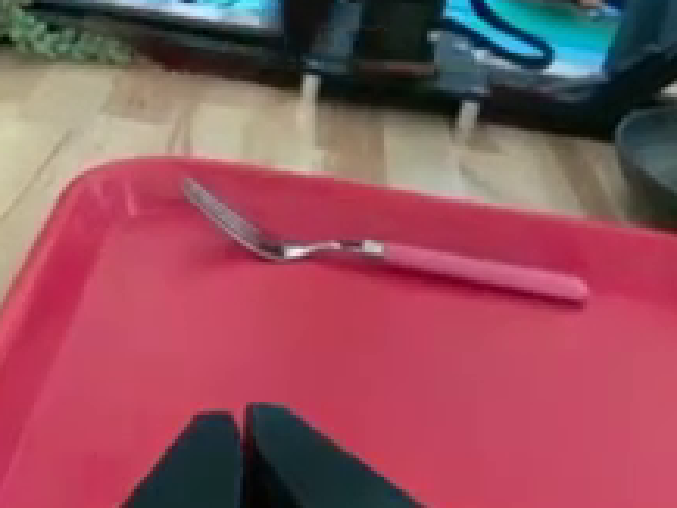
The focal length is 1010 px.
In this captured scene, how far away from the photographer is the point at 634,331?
1.558ft

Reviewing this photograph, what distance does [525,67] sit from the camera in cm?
75.5

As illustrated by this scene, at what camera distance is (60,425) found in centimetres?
32.5

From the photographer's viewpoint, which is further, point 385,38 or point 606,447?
point 385,38

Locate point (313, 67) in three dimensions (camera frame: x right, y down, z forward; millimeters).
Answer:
(-20, -127, 697)

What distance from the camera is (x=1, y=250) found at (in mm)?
423

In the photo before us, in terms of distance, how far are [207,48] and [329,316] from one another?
1.077 feet

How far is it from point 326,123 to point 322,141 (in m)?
0.034

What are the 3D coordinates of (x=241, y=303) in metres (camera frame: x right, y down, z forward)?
(-0.042, 0.021, 0.423)

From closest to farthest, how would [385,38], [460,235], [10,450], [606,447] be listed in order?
[10,450] < [606,447] < [460,235] < [385,38]

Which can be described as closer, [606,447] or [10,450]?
[10,450]

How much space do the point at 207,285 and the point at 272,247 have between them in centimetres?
4.6

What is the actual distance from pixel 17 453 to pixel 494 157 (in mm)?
414

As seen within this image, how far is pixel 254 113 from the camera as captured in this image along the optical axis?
0.642 metres

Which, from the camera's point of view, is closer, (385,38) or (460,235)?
(460,235)

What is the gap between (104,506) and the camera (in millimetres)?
297

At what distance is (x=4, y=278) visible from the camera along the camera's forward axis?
0.406 meters

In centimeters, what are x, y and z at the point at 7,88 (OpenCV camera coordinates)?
(-20.3, -10.2, 59.8)

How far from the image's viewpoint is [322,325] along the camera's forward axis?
422 mm

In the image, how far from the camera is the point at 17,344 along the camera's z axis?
330mm

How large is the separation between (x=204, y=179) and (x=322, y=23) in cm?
13.6

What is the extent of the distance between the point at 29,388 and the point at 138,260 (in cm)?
11.6

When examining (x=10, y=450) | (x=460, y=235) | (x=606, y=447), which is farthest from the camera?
(x=460, y=235)
